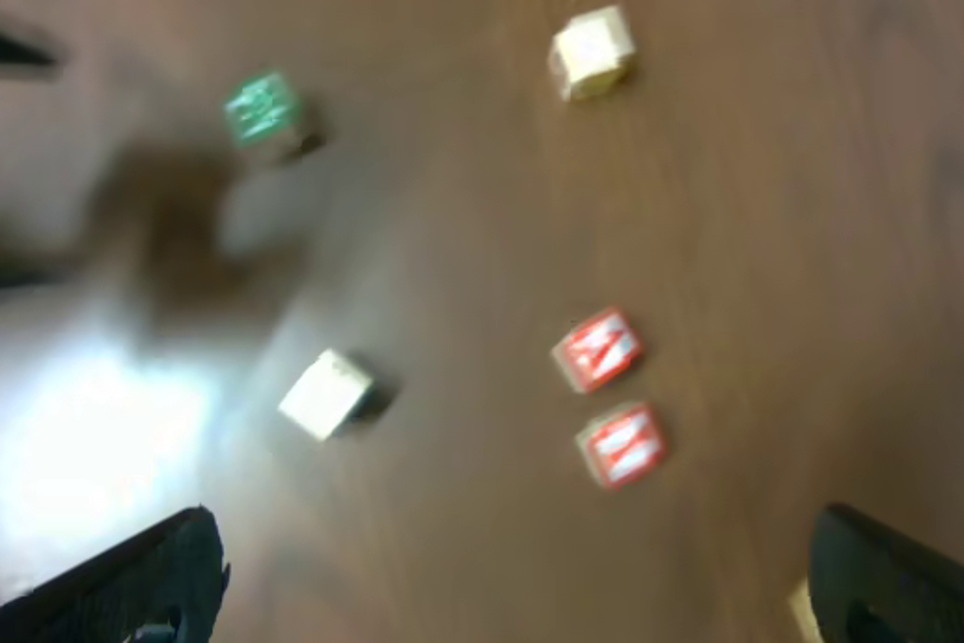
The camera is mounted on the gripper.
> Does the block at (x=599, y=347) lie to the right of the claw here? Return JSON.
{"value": true}
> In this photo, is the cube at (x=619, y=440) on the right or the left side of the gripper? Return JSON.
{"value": "right"}
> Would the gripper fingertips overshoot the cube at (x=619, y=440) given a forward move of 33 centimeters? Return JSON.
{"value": true}
